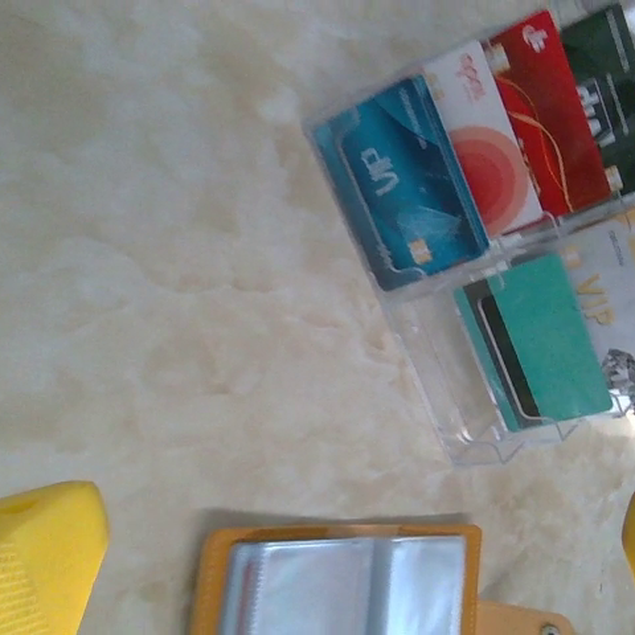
Operator: Relative to the gripper's fingertips, which is closer, the black card at (x=613, y=93) or the blue card at (x=404, y=179)?
Robot: the blue card
Operator: fingertips short of the grey card at (x=621, y=296) after moving the gripper 7 centimeters forward?
Robot: yes
Operator: On screen, must the grey card at (x=621, y=296) move down or up to reach the white-and-red card at (x=490, y=146)?
Robot: up
Operator: what's the camera-frame offset from the white-and-red card at (x=490, y=146) to the red card at (x=549, y=114) (left/right, up/down, forward/back)?
Robot: 2.7 centimeters to the right / 1.4 centimeters up / 0.2 centimeters back
Operator: Right or left — which way should the gripper go to line up with the teal card at (x=541, y=332)?
Robot: right
Operator: To place the red card at (x=549, y=114) at the teal card at (x=541, y=332), would a person move it down or up in the picture?
Robot: down
